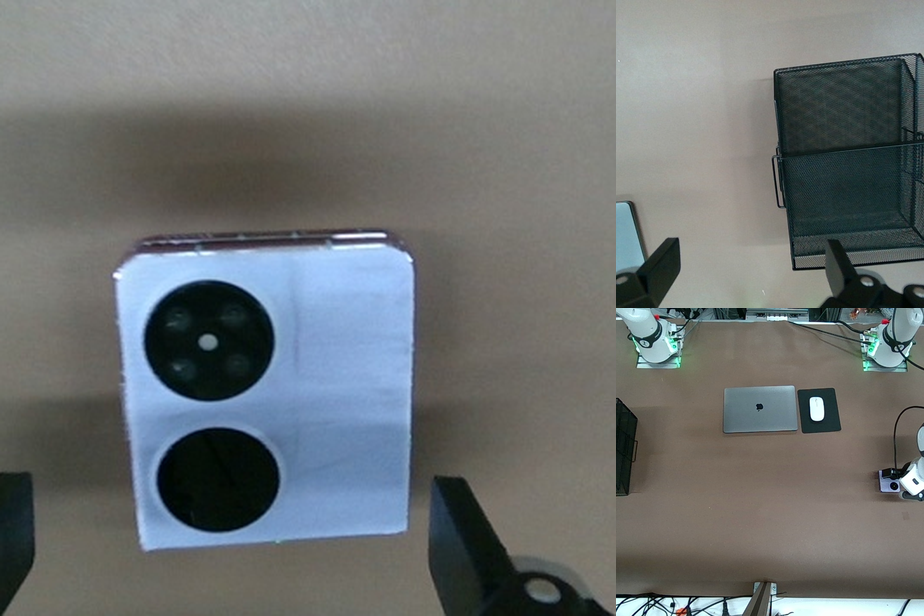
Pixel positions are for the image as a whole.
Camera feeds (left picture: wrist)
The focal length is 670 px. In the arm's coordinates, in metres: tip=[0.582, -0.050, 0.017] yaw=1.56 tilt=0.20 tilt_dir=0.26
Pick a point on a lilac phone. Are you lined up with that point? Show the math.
Lilac phone: pixel (269, 385)
Where the gripper would land: (234, 467)
Offset right in the picture: about 0.011 m
Offset up in the picture: about 0.022 m
Picture right, in the arm's axes = (cos(yaw), sin(yaw)) = (cos(1.56), sin(1.56)) = (0.011, 1.000)
Picture up, in the arm's axes = (-sin(yaw), cos(yaw)) = (-1.000, 0.011)
Move = offset right * picture right + offset up * picture up = 0.011 * (0.011, 1.000) + 0.022 * (-1.000, 0.011) = (-0.022, 0.011) m
Target = tip + move = (0.582, -0.050) + (-0.022, 0.011) = (0.560, -0.039) m
Distance to move = sqrt((-0.022)^2 + 0.011^2) = 0.025 m
Lined up (within 0.02 m)? 0.025 >= 0.02, so no
